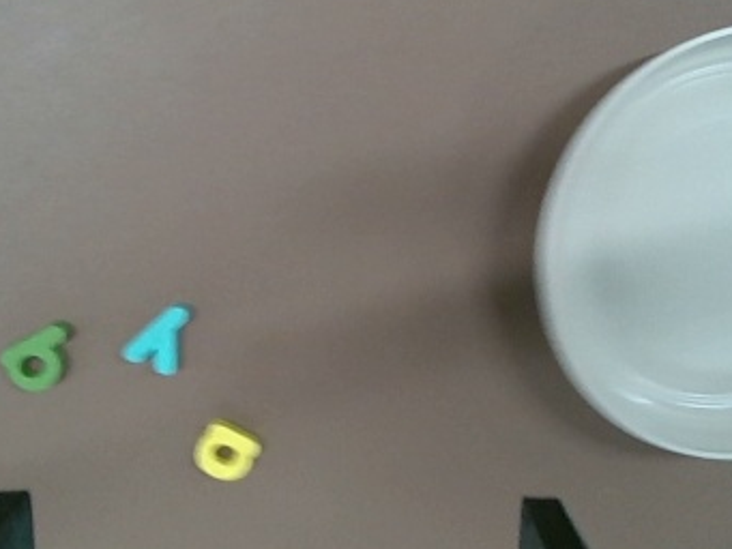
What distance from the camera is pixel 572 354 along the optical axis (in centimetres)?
37.7

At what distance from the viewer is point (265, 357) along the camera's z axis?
39.2 centimetres

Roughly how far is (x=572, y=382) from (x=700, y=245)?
88 mm

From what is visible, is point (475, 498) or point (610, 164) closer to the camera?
point (610, 164)

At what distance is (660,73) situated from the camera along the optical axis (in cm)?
35.7

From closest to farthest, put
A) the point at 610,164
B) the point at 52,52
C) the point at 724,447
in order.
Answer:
the point at 52,52 < the point at 610,164 < the point at 724,447

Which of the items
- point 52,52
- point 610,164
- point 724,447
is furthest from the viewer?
point 724,447

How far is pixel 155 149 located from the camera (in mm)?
365

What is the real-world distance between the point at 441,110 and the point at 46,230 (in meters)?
0.19

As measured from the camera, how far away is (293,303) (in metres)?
0.39

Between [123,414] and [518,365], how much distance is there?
0.619 ft

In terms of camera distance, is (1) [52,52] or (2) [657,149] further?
(2) [657,149]

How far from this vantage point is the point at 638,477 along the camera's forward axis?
422mm

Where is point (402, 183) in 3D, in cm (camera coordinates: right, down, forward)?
(1.6, -4.2, 37.7)

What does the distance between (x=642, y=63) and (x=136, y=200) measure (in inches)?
9.31

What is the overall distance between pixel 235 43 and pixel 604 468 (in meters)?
0.27

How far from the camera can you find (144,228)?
1.225 ft

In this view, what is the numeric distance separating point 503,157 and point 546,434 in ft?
0.45

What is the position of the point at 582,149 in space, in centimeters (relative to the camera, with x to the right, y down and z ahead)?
(9.4, -5.5, 36.0)

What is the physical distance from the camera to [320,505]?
41.3 centimetres

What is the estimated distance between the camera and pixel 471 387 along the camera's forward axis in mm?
404

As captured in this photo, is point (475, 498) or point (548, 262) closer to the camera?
point (548, 262)

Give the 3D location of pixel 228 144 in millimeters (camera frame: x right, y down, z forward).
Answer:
(-62, -58, 367)
